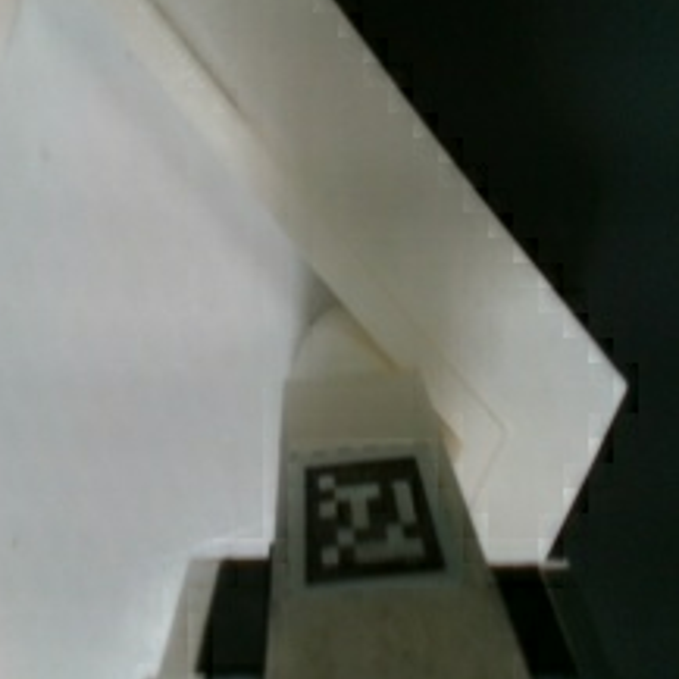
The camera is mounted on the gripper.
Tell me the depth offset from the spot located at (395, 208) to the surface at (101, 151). 2.1 cm
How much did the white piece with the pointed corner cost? I can't tell from the photo
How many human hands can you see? None
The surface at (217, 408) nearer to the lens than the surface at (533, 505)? No
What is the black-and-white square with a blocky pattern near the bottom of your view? A fiducial marker
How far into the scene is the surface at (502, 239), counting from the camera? 10.6 cm
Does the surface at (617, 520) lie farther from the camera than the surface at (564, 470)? Yes
